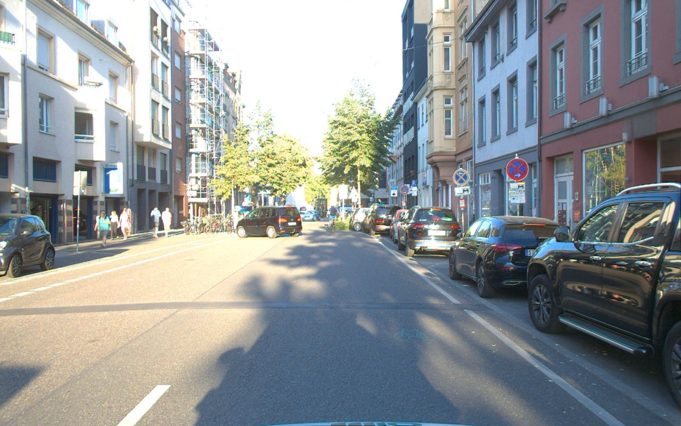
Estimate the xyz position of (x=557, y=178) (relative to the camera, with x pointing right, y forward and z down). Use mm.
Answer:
(7004, 18988, -1001)

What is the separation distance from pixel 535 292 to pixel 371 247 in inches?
597

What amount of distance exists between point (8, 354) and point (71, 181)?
24148mm

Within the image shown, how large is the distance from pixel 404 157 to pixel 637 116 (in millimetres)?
44094

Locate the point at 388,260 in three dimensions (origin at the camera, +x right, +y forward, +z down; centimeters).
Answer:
(131, 1767, 149)

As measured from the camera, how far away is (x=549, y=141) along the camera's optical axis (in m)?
18.7

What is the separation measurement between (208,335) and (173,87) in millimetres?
42520

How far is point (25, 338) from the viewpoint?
6.95 metres

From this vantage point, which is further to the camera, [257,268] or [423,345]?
[257,268]

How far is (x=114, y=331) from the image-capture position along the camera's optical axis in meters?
7.21

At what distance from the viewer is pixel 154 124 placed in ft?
125

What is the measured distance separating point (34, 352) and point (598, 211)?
646 centimetres

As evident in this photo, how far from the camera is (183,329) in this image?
23.9ft

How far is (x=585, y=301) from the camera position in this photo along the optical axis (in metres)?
6.53

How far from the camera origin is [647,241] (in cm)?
532

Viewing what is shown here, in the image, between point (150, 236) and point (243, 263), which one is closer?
point (243, 263)

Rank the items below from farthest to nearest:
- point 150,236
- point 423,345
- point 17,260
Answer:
1. point 150,236
2. point 17,260
3. point 423,345

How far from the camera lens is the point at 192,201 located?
4916 centimetres

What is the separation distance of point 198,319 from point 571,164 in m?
13.8

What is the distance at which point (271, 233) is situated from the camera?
30.1m

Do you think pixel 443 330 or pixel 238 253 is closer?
pixel 443 330

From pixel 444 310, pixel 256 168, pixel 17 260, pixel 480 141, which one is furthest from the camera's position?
pixel 256 168

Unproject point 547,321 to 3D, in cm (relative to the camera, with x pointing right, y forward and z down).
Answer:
(266, 756, 140)
